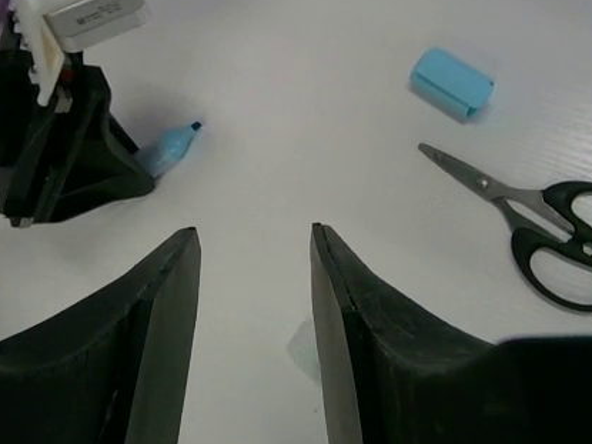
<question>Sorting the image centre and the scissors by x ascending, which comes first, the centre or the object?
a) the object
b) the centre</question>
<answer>b) the centre</answer>
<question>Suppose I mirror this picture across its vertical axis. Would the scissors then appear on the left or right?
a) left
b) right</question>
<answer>a) left</answer>
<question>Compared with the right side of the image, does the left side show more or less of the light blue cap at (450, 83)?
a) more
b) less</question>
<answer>b) less</answer>
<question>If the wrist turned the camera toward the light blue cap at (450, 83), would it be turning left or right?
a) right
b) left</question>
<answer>a) right</answer>
